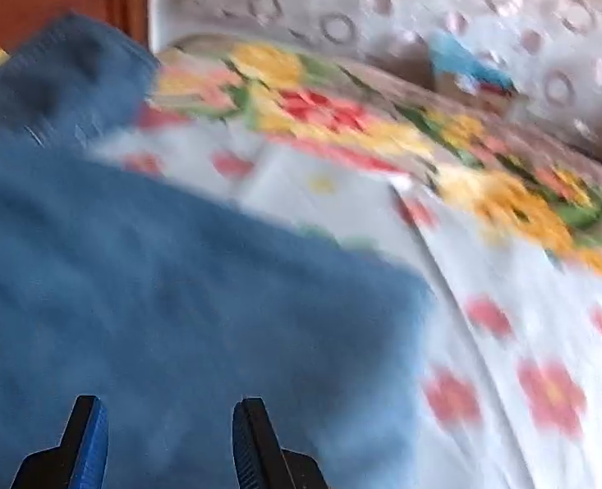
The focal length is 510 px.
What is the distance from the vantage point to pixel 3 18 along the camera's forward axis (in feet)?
2.759

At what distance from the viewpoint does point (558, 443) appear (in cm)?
32.1

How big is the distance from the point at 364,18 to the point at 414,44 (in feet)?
0.724

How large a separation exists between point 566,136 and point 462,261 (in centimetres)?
175.1

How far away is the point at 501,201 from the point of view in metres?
1.077

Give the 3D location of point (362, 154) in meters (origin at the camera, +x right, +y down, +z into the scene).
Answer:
(0.138, -0.193, 1.106)

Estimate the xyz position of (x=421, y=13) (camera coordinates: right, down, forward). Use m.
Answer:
(0.515, -0.893, 1.846)

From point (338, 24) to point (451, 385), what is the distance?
1.905m

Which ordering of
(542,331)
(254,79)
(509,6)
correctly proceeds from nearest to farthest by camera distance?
(542,331) → (254,79) → (509,6)

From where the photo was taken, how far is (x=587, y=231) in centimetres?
106.9

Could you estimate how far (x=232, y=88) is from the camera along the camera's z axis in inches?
48.19

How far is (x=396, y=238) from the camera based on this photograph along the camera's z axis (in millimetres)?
458

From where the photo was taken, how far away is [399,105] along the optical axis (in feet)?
4.347

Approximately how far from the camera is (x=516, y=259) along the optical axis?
1.562 ft

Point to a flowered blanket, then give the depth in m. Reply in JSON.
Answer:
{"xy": [461, 161], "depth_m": 1.172}

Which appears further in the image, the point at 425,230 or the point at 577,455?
the point at 425,230

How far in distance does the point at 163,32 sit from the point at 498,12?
1.501 m

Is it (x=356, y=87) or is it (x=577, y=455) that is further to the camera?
(x=356, y=87)

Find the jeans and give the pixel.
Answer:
(92, 300)
